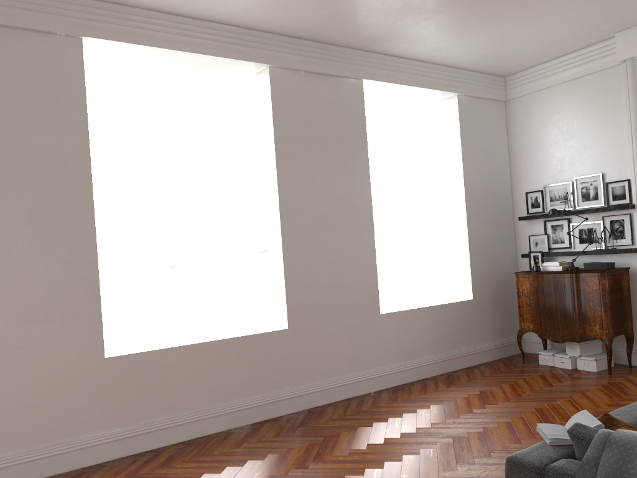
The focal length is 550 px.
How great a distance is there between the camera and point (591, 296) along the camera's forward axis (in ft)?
21.2

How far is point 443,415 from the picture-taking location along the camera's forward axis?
5304mm

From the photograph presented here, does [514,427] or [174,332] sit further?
[174,332]

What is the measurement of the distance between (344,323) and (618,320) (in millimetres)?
3207

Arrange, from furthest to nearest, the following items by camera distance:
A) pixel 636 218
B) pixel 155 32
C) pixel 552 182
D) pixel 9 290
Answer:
1. pixel 552 182
2. pixel 636 218
3. pixel 155 32
4. pixel 9 290

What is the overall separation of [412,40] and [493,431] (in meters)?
4.28

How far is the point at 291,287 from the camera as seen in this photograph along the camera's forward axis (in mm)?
5851

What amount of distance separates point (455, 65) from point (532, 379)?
4.11m

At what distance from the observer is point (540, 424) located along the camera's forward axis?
9.18ft

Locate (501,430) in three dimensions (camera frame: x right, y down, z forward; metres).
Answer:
(1.58, 1.55, 4.76)

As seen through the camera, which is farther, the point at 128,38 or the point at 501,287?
the point at 501,287

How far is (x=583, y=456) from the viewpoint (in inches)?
95.5

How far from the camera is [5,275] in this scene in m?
4.37

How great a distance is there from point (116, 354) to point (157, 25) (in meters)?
3.04

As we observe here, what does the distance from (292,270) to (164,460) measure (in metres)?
2.23

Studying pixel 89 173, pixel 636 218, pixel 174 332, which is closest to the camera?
pixel 89 173

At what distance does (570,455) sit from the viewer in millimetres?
2504

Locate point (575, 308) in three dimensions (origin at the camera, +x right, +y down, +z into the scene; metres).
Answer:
(3.06, 0.68, 6.58)

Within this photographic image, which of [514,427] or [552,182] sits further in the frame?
[552,182]

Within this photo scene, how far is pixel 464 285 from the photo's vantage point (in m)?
7.55

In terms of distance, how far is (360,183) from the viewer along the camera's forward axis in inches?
254

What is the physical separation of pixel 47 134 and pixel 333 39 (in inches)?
125

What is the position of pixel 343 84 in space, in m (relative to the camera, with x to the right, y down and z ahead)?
(0.29, -1.93, 6.38)
